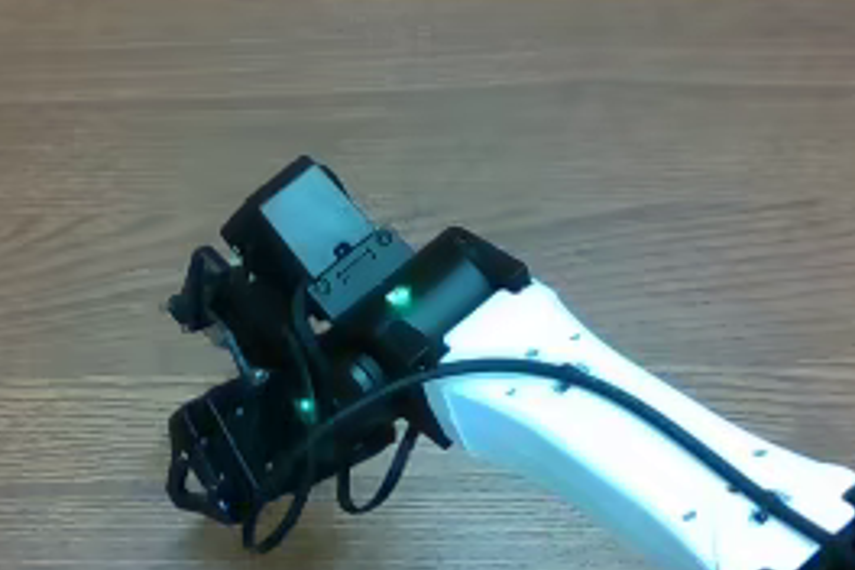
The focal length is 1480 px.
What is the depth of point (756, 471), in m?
0.502
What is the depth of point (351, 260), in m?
0.667
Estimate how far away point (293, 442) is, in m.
0.746
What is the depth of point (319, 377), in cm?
72.7
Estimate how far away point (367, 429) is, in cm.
72.2
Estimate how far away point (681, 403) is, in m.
0.533
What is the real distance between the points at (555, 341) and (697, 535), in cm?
10.8
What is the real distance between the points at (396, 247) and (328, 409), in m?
0.094
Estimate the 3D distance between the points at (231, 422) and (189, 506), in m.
0.086
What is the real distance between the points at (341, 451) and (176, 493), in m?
0.118
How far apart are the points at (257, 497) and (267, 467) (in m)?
0.016
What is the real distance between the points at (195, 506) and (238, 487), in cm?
4.9
